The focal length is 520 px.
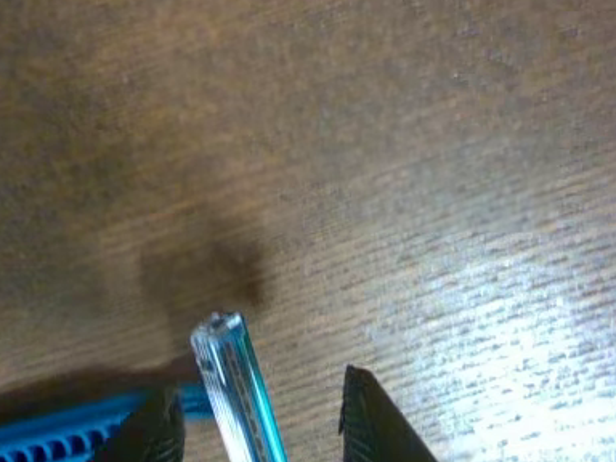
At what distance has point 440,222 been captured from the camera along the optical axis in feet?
0.399

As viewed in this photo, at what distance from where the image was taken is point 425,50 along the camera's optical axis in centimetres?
11.2

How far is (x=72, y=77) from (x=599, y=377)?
14.2 centimetres

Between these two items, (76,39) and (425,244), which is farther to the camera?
(425,244)

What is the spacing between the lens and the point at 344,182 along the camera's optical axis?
11.6 centimetres

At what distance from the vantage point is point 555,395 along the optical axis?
5.40 inches

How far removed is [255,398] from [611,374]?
3.55 inches

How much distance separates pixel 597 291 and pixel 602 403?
30 millimetres

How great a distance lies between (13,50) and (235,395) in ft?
0.274

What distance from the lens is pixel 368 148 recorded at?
115 mm

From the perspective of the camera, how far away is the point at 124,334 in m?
0.116

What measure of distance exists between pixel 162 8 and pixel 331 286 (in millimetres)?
70

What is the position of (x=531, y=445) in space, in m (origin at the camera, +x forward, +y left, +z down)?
(0.140, -0.055, 0.054)

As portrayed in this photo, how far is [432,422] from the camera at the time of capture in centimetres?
13.4

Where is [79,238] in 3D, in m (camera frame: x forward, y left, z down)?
(0.109, 0.050, 0.002)

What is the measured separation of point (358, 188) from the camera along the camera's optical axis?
117 millimetres

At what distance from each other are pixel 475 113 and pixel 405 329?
5.1 cm

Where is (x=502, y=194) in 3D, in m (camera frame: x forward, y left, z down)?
(0.122, -0.043, -0.008)

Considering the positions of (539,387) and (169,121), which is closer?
(169,121)

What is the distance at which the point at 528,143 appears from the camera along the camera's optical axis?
120 mm

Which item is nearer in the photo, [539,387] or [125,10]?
[125,10]
